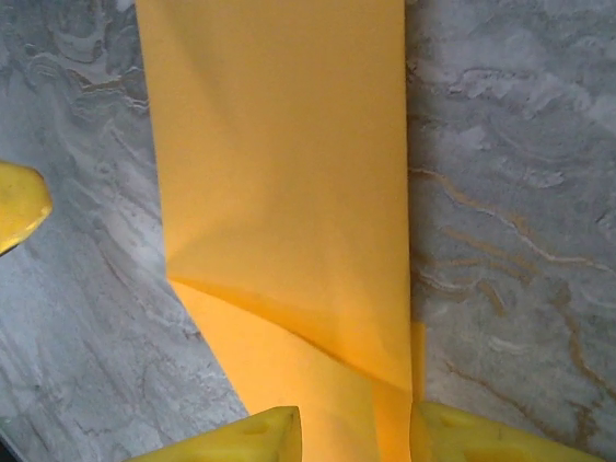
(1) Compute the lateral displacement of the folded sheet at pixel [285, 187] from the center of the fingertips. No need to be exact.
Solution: left: 2 centimeters
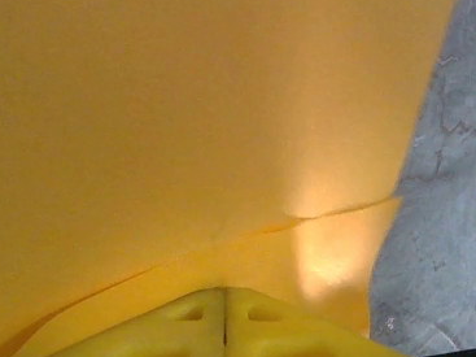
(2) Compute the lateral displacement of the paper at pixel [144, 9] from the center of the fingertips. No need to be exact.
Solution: left: 1 centimeter
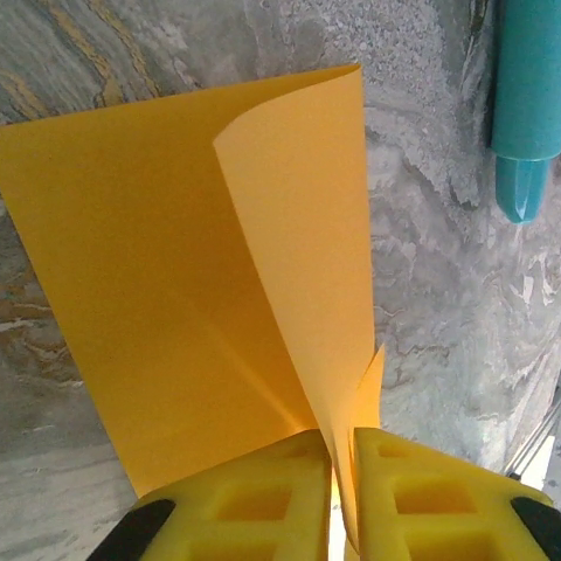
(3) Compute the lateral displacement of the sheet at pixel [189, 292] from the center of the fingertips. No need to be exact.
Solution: left: 3 centimeters
